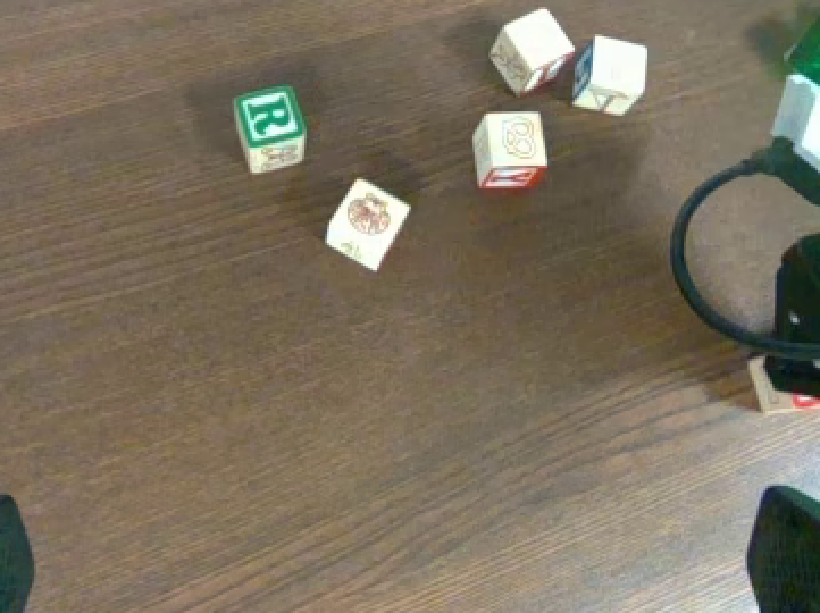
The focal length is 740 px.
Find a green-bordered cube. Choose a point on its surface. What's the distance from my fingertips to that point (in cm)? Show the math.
Where the fingertips would meet: pixel (388, 532), depth: about 9.5 cm
Green-bordered cube: pixel (269, 114), depth: about 36.7 cm
Forward = object depth - fingertip depth = 36.7 - 9.5 = 27.2 cm
Right of the fingertips: about -6.2 cm
Down from the fingertips: about -11.2 cm
Straight-line distance = sqrt(forward^2 + right^2 + down^2) = sqrt(27.2^2 + (-6.2)^2 + (-11.2)^2) = 30.1 cm
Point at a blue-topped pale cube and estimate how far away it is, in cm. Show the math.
Pixel: (612, 62)
Opposite edges: (603, 112), (618, 41)
Apparent size = sqrt((618 - 603)^2 + (112 - 41)^2) = 73 px
True size: about 3.9 cm
Depth = focal length * true size / apparent size = 740 * 3.9 / 73 = 39.5 cm
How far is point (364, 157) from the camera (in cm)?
40.1
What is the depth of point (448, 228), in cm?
39.6
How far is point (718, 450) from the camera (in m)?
0.381
